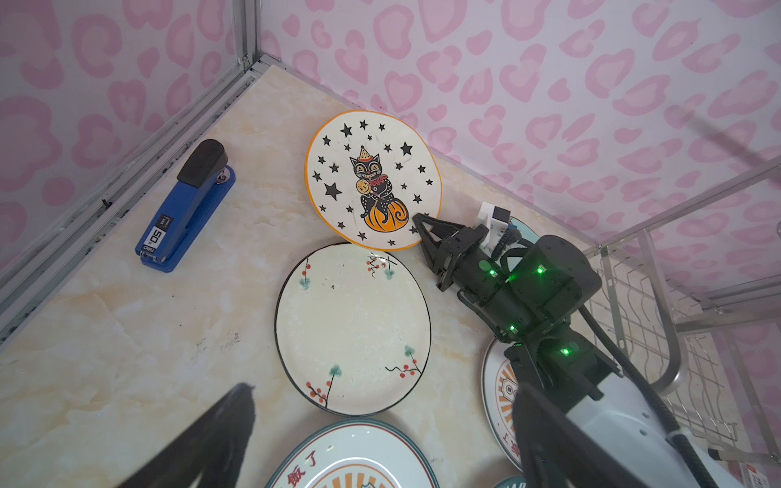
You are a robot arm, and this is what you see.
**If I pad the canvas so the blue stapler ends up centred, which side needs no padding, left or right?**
Right

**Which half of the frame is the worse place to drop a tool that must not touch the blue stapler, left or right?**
Left

